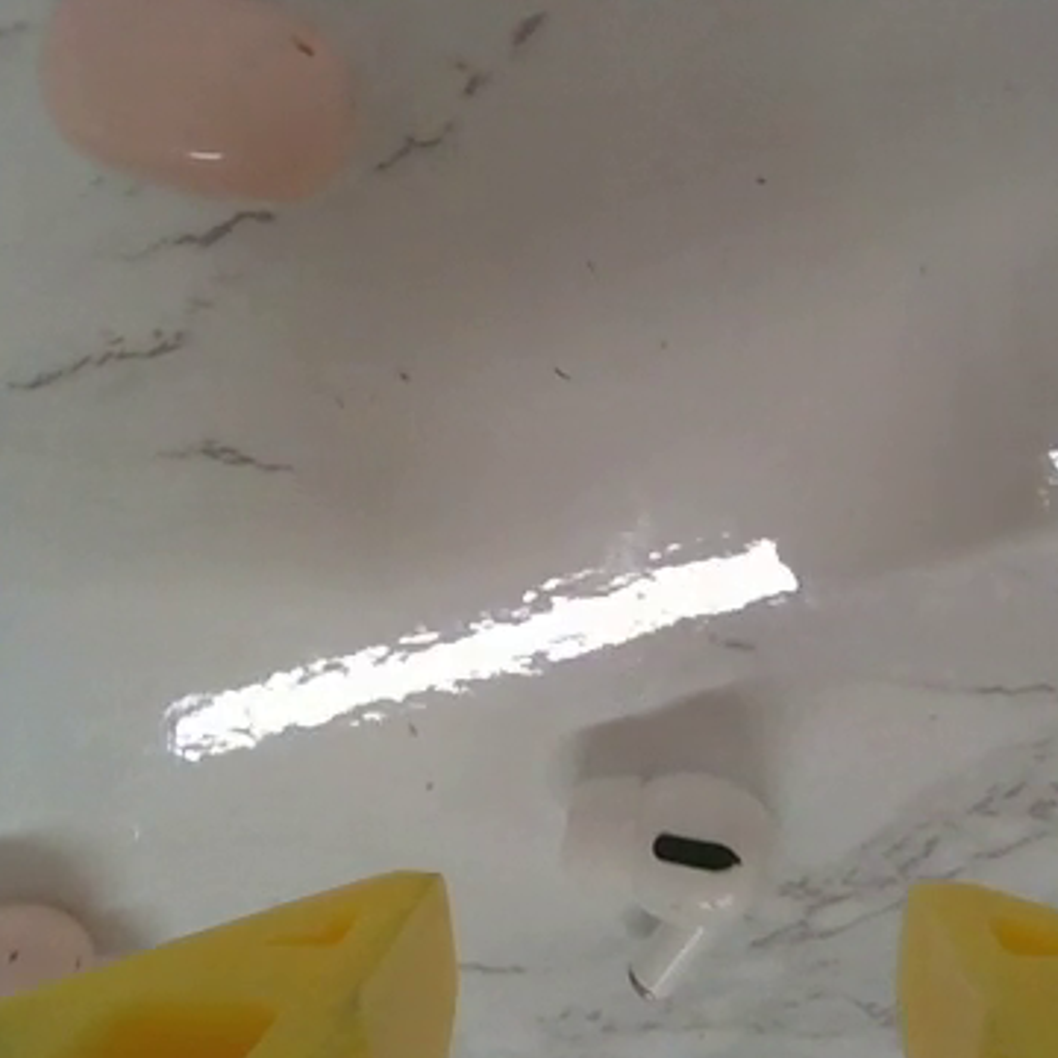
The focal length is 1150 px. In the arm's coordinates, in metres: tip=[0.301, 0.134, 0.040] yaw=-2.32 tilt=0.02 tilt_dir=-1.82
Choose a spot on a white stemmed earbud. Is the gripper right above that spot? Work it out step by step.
White stemmed earbud: pixel (674, 850)
Where the gripper would land: (683, 695)
Gap right in the image ≈ -0.001 m
Gap up in the image ≈ -0.013 m
Image right, in the arm's axes = (cos(yaw), sin(yaw)) = (cos(-2.32), sin(-2.32)) = (-0.681, -0.732)
Image up, in the arm's axes = (-sin(yaw), cos(yaw)) = (0.732, -0.681)
Move = gap right × image right + gap up × image up = -0.001 × (-0.681, -0.732) + (-0.013) × (0.732, -0.681) = (-0.009, 0.010) m
New position = tip + move = (0.301, 0.134) + (-0.009, 0.010) = (0.292, 0.144) m
Length of the move = √((-0.009)² + 0.010²) = 0.013 m
Lined up (within 0.02 m)? 0.013 < 0.02, so yes
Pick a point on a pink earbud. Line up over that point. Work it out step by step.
Pink earbud: pixel (189, 72)
Where the gripper would land: (683, 695)
Gap right in the image ≈ -0.034 m
Gap up in the image ≈ 0.064 m
Image right, in the arm's axes = (cos(yaw), sin(yaw)) = (cos(-2.32), sin(-2.32)) = (-0.681, -0.732)
Image up, in the arm's axes = (-sin(yaw), cos(yaw)) = (0.732, -0.681)
Move = gap right × image right + gap up × image up = -0.034 × (-0.681, -0.732) + 0.064 × (0.732, -0.681) = (0.070, -0.019) m
New position = tip + move = (0.301, 0.134) + (0.070, -0.019) = (0.371, 0.115) m
Length of the move = √(0.070² + (-0.019)²) = 0.073 m
Lined up before the move (within 0.02 m)? 0.073 ≥ 0.02, so no
